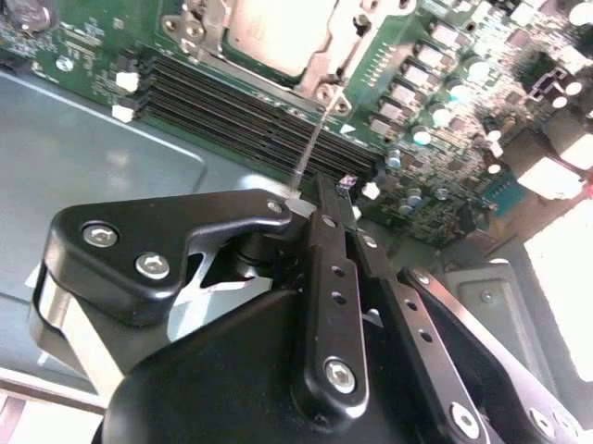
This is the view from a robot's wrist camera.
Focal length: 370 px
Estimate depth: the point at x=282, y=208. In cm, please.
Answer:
11.5 centimeters
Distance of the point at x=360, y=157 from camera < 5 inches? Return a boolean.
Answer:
false
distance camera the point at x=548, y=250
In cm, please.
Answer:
18.1 centimeters
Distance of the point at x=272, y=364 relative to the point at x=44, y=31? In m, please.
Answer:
0.213 meters
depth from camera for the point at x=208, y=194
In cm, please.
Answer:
10.2 centimeters
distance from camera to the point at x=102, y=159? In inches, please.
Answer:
7.6 inches
